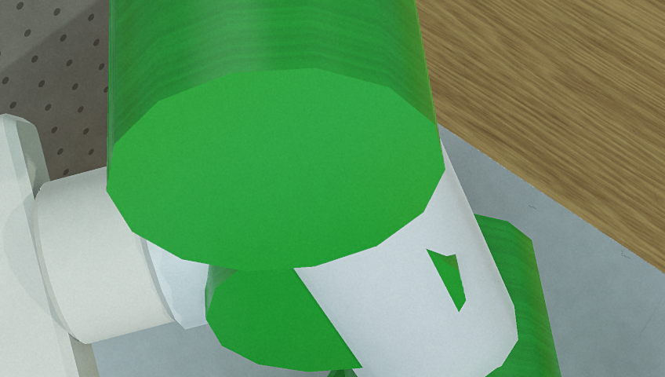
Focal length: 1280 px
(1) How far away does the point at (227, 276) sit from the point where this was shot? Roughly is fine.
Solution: 48 cm
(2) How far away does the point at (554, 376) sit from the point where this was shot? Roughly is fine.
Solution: 58 cm
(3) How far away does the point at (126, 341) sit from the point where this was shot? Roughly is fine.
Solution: 74 cm
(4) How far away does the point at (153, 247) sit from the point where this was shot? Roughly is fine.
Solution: 50 cm
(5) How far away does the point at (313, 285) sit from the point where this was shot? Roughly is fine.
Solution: 48 cm
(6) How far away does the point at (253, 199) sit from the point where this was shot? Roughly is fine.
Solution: 39 cm
